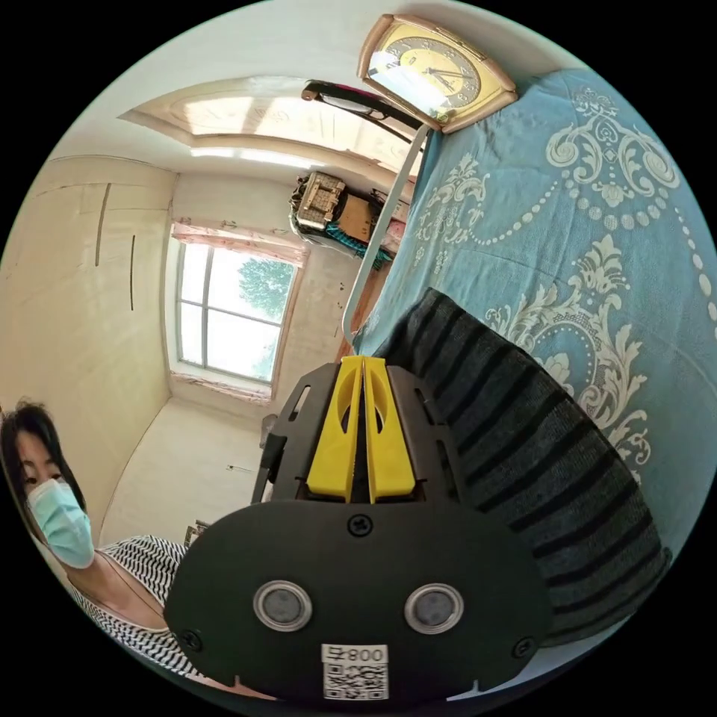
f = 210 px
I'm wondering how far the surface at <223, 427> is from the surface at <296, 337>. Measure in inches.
approx. 92.4 inches
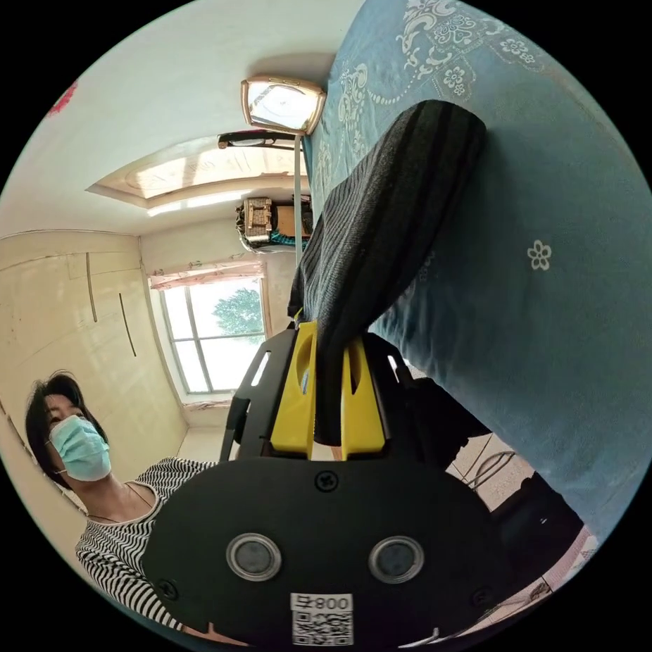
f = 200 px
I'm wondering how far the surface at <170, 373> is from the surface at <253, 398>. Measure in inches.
approx. 176.2 inches
